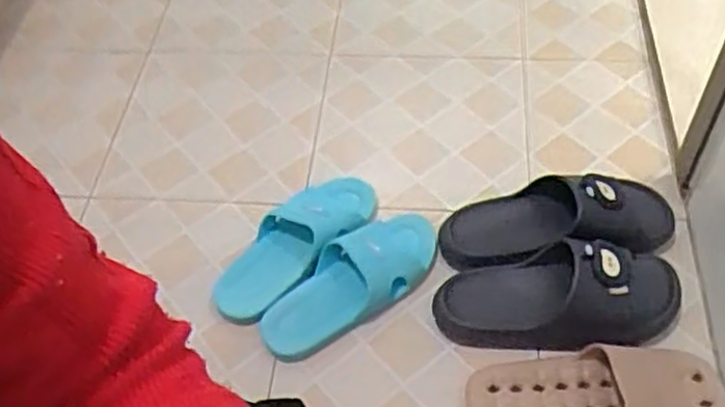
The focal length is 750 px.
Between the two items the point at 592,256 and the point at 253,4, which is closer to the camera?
the point at 592,256

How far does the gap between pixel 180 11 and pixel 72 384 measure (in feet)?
4.083

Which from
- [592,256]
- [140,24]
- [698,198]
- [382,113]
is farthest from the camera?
[140,24]

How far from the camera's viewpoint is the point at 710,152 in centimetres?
88.5

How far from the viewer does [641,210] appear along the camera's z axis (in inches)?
35.94

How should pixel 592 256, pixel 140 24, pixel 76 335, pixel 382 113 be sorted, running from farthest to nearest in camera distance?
pixel 140 24 → pixel 382 113 → pixel 592 256 → pixel 76 335

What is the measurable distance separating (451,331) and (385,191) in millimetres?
240

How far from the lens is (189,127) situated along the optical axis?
1200 mm

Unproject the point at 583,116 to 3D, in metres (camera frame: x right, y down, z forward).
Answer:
(0.326, -0.128, 1.107)

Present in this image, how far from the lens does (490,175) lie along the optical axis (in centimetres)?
104.7

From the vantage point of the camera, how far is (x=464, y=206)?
3.307 ft

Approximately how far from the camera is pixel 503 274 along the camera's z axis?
0.904 meters

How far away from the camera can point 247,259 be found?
0.999m

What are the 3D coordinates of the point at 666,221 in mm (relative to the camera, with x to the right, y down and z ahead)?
(372, 22, 919)

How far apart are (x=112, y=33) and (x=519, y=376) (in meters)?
0.997

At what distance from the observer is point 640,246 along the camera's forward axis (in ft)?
2.993

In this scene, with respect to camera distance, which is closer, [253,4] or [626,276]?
[626,276]

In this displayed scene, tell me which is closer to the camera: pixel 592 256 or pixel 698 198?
pixel 592 256

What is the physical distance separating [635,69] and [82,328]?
3.578 ft

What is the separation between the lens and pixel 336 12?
49.99 inches

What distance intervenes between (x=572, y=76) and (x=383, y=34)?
33.4 cm

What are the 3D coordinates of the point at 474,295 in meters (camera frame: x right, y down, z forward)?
(0.133, 0.110, 0.896)

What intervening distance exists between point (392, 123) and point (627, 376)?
0.511 m
